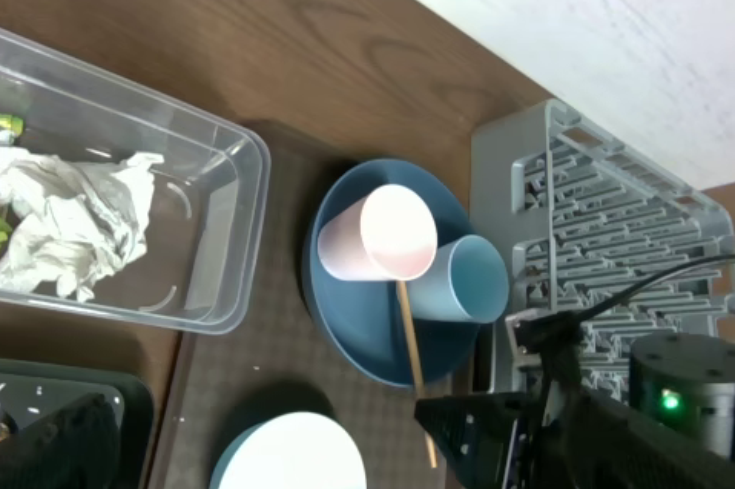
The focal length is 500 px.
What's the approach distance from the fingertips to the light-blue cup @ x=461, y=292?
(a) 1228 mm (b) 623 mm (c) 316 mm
c
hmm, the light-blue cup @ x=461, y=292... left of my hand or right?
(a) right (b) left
a
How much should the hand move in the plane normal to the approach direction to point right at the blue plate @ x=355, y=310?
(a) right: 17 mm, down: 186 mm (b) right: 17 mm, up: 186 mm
a
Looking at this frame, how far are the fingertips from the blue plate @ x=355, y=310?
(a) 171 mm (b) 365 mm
b
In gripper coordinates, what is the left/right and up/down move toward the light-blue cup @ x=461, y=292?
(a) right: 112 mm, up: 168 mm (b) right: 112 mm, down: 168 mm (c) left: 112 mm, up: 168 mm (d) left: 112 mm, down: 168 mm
b
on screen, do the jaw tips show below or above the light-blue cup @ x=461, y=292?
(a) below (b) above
a
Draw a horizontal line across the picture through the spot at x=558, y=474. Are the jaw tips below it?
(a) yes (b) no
b
